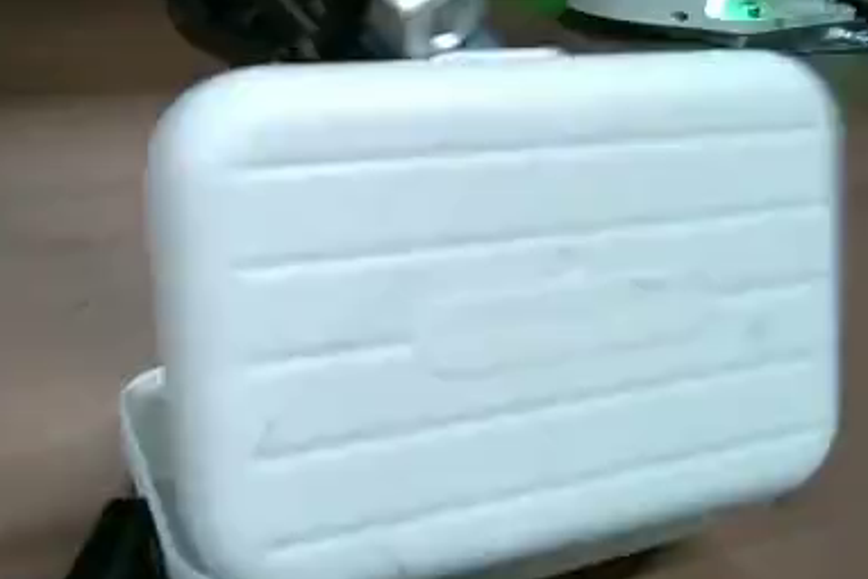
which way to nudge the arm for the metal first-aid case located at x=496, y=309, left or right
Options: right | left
right
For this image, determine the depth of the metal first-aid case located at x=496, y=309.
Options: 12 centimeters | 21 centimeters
12 centimeters
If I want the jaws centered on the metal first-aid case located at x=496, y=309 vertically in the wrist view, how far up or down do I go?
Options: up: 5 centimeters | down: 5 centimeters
up: 5 centimeters
